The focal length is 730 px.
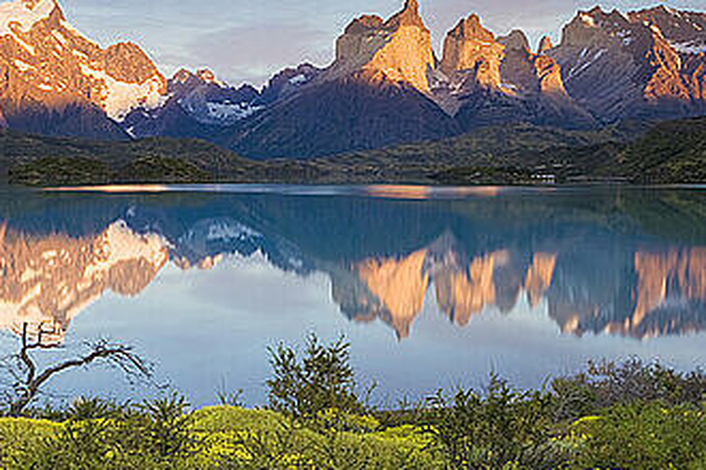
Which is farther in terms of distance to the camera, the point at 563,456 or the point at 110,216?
the point at 110,216

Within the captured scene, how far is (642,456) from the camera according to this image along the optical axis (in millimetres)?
9162

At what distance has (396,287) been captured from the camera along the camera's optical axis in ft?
113

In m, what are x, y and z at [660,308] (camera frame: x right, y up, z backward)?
(11.62, -2.94, -29.72)

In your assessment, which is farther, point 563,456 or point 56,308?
point 56,308

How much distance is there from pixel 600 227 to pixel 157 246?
3564cm

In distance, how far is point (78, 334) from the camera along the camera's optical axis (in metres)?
23.4

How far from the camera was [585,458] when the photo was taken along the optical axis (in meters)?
9.65

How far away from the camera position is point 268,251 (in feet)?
158

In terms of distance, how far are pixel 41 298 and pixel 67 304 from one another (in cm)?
177

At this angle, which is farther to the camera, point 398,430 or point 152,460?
point 398,430

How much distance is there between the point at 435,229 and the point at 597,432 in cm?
5099

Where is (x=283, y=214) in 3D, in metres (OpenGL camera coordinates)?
(-7.35, 2.02, -76.16)

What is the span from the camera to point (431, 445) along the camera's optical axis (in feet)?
31.7

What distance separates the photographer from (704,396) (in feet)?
49.7

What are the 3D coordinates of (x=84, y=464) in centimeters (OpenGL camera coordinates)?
(-258, -221, -663)

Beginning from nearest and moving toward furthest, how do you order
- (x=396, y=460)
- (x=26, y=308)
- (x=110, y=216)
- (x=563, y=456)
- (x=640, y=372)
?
(x=396, y=460) → (x=563, y=456) → (x=640, y=372) → (x=26, y=308) → (x=110, y=216)

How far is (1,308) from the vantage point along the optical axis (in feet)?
88.5

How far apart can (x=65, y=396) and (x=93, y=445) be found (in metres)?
11.2

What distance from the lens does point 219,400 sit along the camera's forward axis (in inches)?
672

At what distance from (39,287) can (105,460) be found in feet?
88.6

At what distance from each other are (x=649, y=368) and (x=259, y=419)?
42.6ft

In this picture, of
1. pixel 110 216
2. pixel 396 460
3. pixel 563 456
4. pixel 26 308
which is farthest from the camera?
pixel 110 216
